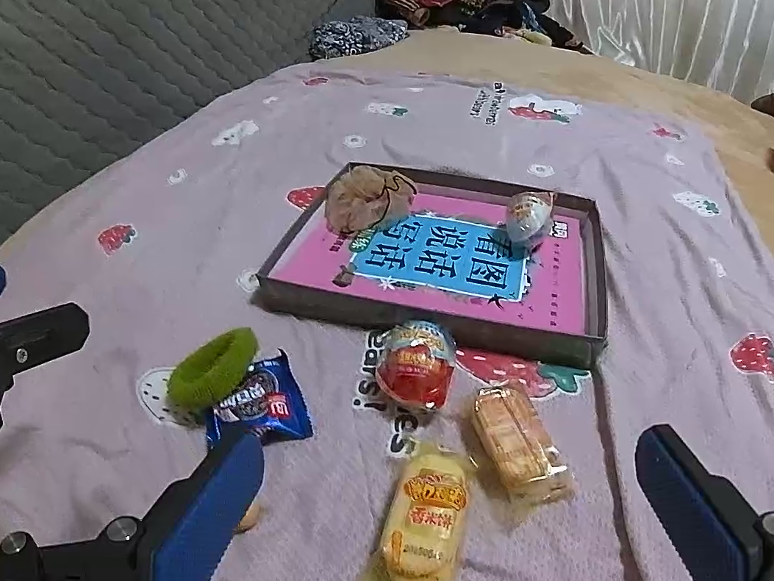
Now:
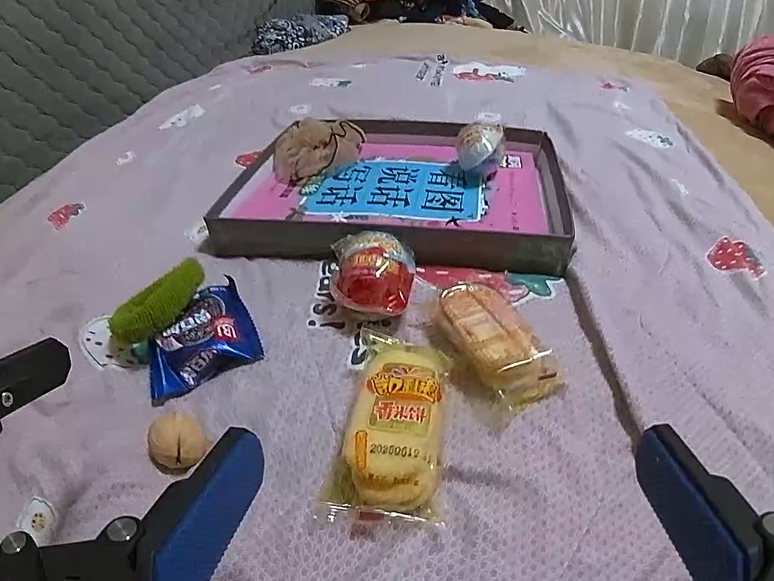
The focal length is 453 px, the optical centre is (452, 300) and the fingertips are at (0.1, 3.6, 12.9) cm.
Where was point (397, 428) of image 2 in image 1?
[427, 532]
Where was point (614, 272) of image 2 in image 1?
[639, 373]
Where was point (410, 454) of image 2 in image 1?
[435, 556]
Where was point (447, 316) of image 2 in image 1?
[479, 421]
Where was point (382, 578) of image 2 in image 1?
out of view
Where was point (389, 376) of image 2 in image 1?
[423, 482]
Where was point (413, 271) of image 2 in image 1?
[453, 361]
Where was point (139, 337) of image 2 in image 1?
[198, 406]
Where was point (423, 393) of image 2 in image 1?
[451, 501]
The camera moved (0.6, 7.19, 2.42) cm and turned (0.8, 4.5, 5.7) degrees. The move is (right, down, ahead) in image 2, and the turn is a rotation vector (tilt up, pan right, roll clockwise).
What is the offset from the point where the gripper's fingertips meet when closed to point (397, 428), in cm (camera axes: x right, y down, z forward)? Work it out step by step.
Match in image 1: (427, 532)
Lens distortion: too large to triangulate
Estimated depth ≈ 18.8 cm
Right of the camera ≈ -2.3 cm
Down from the camera ≈ 5.5 cm
Offset = (right, down, depth) - fingertips = (-2.3, 5.5, 18.8) - (0.1, 3.6, 12.9) = (-2.4, 1.9, 5.9) cm
If I closed now, would that point be between the fingertips? no
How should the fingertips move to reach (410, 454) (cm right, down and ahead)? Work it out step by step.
Match in image 1: (435, 556)
Lens distortion: too large to triangulate
Estimated depth ≈ 17.9 cm
Right of the camera ≈ -1.7 cm
Down from the camera ≈ 6.4 cm
Offset = (right, down, depth) - fingertips = (-1.7, 6.4, 17.9) - (0.1, 3.6, 12.9) = (-1.8, 2.8, 5.0) cm
If I closed now, would that point be between the fingertips? no
